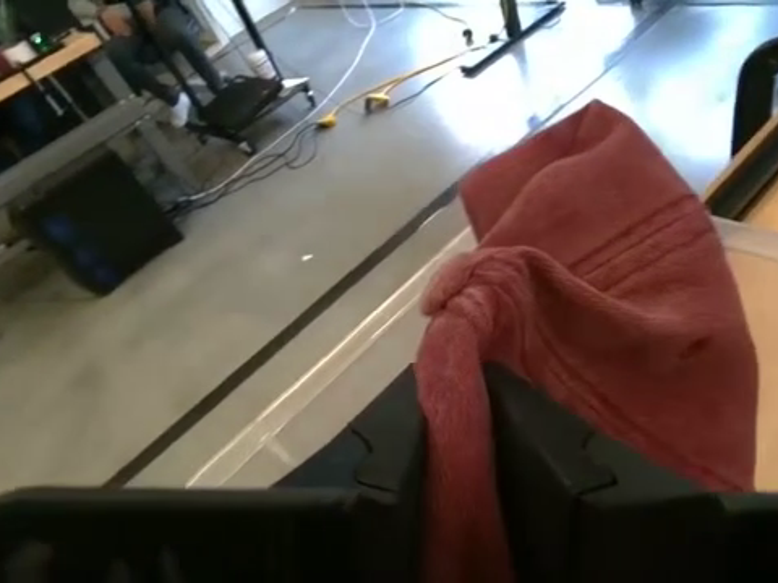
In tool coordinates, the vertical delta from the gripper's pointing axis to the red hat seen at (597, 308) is 11 millimetres up.
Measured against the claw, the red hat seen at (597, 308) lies right.
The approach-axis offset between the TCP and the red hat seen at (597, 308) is 19 millimetres.
